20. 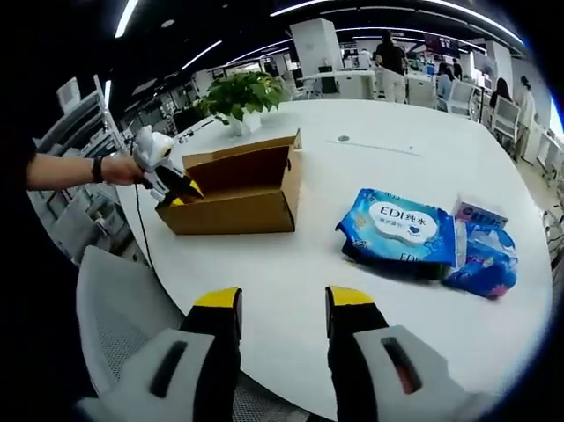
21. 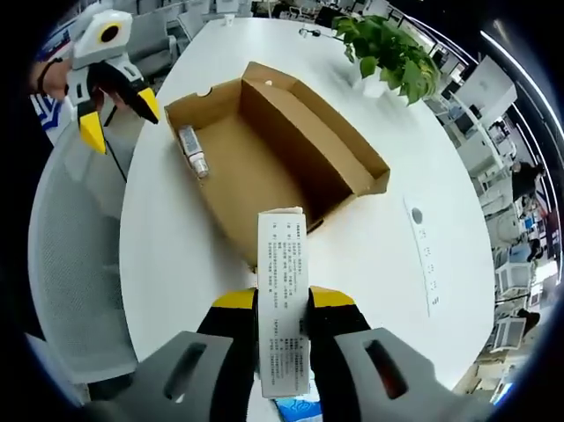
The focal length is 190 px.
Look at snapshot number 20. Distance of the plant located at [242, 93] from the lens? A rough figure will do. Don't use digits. Sixty-one centimetres
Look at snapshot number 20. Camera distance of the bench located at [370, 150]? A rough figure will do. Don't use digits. Forty-four centimetres
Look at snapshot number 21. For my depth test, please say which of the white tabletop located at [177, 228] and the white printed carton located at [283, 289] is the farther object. The white tabletop
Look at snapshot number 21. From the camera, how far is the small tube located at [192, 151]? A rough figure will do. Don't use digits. Twenty-seven centimetres
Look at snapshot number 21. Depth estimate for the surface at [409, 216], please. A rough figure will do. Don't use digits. Thirty-four centimetres
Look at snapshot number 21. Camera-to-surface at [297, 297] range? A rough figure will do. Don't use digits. Nine centimetres
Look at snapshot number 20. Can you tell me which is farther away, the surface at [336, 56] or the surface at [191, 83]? The surface at [191, 83]
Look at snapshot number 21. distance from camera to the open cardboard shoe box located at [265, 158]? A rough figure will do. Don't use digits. Thirty-two centimetres
